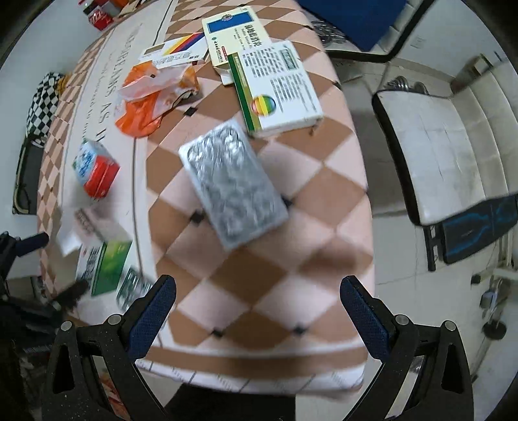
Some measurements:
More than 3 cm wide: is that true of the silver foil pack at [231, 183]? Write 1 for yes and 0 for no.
1
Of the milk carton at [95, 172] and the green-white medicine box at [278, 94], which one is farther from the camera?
I'd go with the milk carton.
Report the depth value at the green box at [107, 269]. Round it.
About 18 cm from the camera.
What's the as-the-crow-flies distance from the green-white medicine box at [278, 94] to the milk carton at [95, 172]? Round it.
It's about 23 cm.
